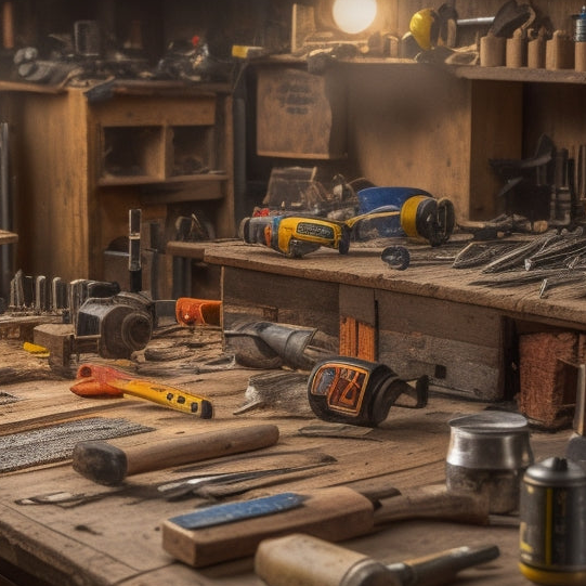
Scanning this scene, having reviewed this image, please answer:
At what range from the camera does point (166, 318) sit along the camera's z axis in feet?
13.0

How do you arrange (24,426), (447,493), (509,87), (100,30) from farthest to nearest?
(100,30), (509,87), (24,426), (447,493)

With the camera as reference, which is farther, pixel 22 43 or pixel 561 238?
pixel 22 43

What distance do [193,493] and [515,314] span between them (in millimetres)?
888

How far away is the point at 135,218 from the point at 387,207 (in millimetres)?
741

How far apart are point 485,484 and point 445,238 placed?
1.56 m

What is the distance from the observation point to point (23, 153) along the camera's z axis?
5.39 meters

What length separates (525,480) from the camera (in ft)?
5.94

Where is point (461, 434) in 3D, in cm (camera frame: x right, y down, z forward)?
(27, 22, 209)

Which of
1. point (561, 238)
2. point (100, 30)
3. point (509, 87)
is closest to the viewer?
point (561, 238)

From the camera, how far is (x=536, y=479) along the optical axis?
5.87 ft

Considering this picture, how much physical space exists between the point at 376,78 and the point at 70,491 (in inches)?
120

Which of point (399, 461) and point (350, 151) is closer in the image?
point (399, 461)

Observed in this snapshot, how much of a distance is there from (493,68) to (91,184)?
1.69m

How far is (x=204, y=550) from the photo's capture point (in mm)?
1819

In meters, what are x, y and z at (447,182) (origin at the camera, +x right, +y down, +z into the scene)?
(0.54, -0.39, 4.68)

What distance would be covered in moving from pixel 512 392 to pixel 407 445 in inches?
16.3

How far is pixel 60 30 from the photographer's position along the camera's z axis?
5.58 m

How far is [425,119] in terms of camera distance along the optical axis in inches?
188

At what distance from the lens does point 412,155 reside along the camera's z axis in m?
4.85

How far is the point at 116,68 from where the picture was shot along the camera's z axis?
17.0 ft

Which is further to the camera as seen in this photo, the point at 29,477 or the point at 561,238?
the point at 561,238

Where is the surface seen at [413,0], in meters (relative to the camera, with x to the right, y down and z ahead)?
(0.44, -1.07, 4.86)
